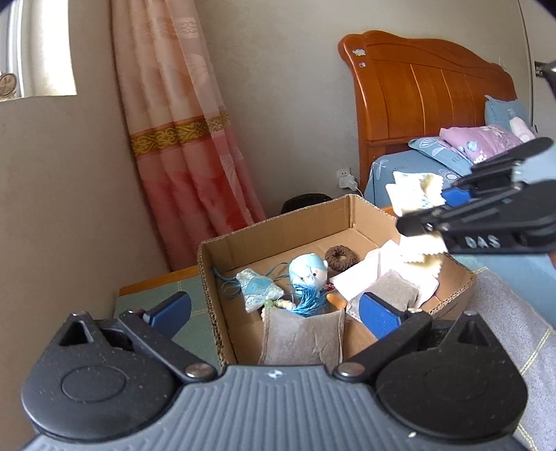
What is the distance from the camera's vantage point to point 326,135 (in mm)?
1179

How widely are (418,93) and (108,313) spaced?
1436mm

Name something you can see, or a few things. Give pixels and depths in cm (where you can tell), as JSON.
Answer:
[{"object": "open cardboard box", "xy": [278, 228], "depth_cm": 37.6}, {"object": "brown scrunchie", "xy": [341, 258], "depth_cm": 35.2}, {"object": "wooden headboard", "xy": [417, 93], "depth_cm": 100.3}, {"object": "green mat", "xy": [151, 303]}, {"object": "blue sachet", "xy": [257, 289], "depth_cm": 28.9}, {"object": "pink curtain", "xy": [187, 156], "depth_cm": 67.7}]

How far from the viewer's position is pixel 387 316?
0.102 metres

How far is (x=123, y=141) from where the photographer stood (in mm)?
584

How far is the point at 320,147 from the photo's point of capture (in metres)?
1.201

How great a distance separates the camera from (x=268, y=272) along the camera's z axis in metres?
0.360

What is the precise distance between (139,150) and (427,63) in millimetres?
1419

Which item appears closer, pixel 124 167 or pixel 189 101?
pixel 124 167

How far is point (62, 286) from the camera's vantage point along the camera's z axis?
237mm

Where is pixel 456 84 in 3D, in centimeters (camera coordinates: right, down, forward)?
(105.5, -86.1, 103.6)

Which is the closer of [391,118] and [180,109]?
[180,109]

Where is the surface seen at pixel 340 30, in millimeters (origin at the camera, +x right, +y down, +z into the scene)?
(314, -967, 928)

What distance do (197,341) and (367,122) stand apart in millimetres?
1068

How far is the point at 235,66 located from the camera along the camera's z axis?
92.1 centimetres

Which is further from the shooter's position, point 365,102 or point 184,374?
point 365,102

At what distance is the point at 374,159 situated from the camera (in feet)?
3.584

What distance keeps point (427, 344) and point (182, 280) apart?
376 millimetres
